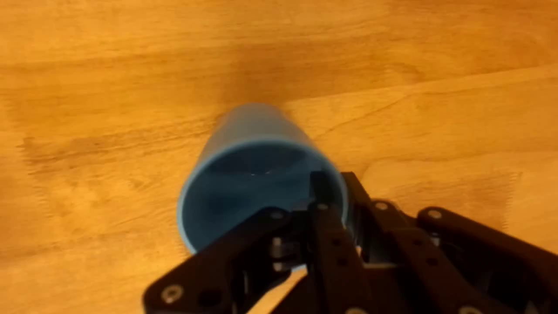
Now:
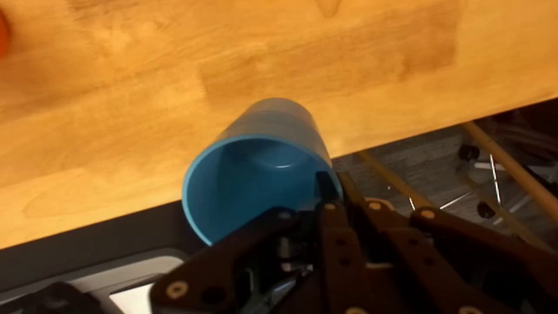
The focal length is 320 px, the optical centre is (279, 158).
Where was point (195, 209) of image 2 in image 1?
moved
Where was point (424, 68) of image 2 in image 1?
hidden
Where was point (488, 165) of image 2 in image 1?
hidden
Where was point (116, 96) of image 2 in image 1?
[70, 259]
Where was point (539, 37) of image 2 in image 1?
out of view
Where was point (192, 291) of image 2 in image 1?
on the gripper
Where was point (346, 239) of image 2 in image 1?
on the gripper
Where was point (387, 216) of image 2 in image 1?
on the gripper
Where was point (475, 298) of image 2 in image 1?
on the gripper
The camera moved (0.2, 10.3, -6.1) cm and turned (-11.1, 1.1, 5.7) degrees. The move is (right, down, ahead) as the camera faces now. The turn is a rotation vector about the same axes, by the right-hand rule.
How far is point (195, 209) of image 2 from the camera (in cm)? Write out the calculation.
Match in image 1: it moved, so can't triangulate
Depth ≈ 15.9 cm
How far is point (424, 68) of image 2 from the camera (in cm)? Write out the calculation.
Match in image 1: hidden, so can't triangulate
Depth ≈ 34.7 cm
